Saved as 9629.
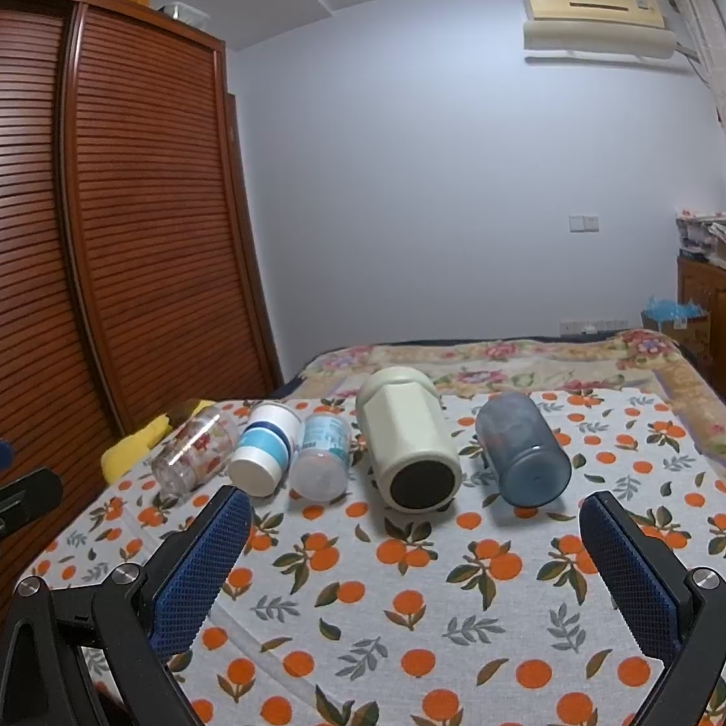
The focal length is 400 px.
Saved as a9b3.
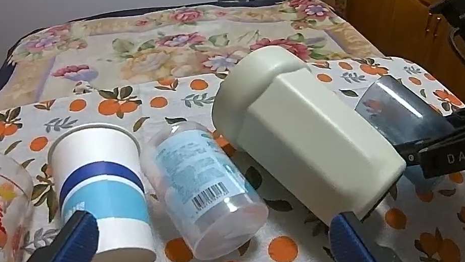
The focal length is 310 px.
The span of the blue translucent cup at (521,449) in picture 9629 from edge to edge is 6 centimetres.
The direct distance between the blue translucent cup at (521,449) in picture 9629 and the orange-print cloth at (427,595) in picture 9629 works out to 13 centimetres.
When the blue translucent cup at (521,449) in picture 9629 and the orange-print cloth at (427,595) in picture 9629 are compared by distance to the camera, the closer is the orange-print cloth.
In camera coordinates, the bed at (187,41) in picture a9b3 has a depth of 104 centimetres.
